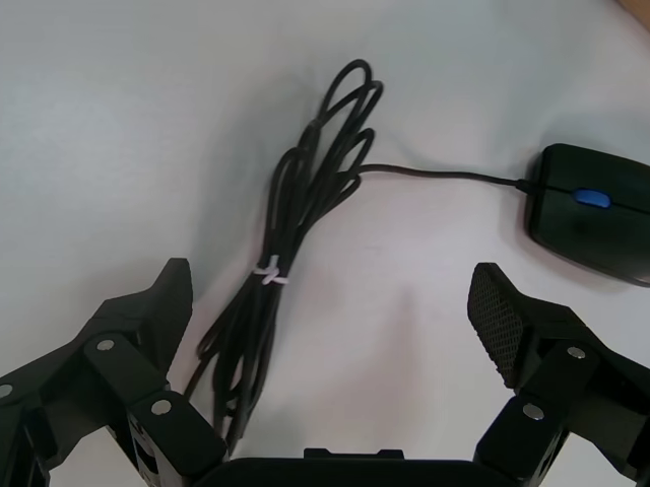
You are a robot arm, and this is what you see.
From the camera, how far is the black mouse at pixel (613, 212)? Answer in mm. 229 millimeters
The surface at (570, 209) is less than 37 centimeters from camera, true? yes
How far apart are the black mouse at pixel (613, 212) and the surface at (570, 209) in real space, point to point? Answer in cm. 2.3 centimeters
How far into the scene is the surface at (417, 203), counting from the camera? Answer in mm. 215 millimeters
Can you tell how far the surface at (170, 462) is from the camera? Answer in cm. 6.9 centimeters
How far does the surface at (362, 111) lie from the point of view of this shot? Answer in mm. 196 millimeters
